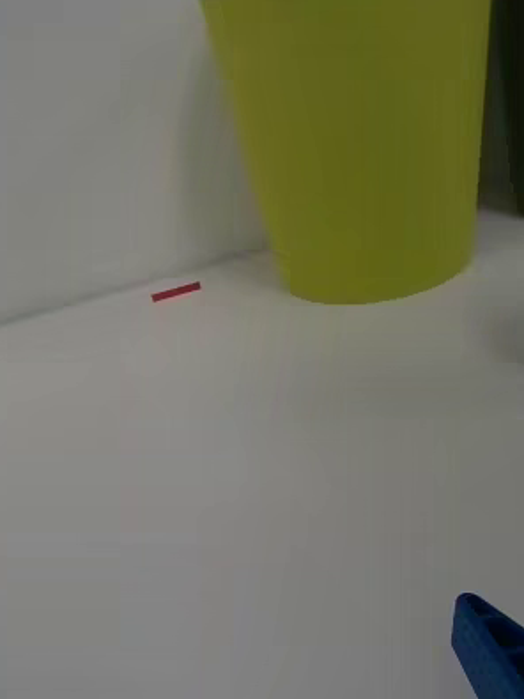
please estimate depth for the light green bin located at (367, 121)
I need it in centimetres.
Roughly 47.0 cm.
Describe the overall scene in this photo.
A yellow-green container that narrows toward its base stands on a pale, plain surface near a light-coloured wall. A short red strip lies to its left, and part of a dark object shows at the upper right edge. A blue piece, likely part of the gripper, pokes in at the lower right corner.
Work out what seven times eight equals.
Seven times eight equals fifty-six.
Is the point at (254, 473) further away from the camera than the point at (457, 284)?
No.
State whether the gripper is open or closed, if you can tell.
I can't tell for sure, because only one blue tip is visible at the edge of the photo.
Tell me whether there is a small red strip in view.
Yes, there is a small red strip in view.
